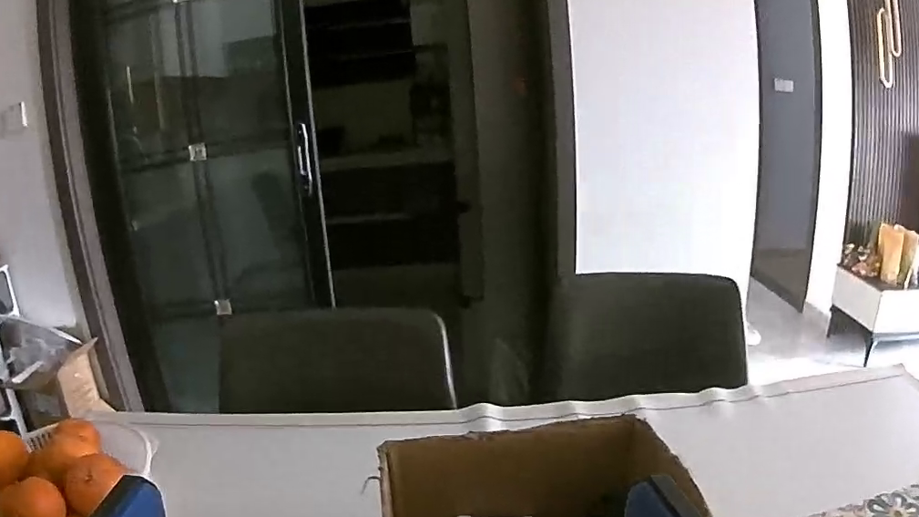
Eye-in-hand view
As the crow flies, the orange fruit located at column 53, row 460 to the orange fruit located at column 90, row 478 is 0.07 meters.
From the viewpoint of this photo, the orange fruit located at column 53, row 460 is 0.52 meters away.
